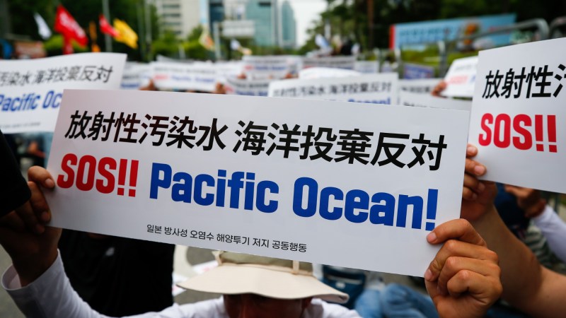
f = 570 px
Prompt: For point (342, 258) and the white bucket hat, whose distance to the camera is larger?
Response: The white bucket hat.

Prompt: Is the white paper placard at (262, 175) more than 2000mm from where the picture was taken? (yes/no)
Response: No.

Prompt: Point (154, 211) is how far from the camera?
Response: 991mm.

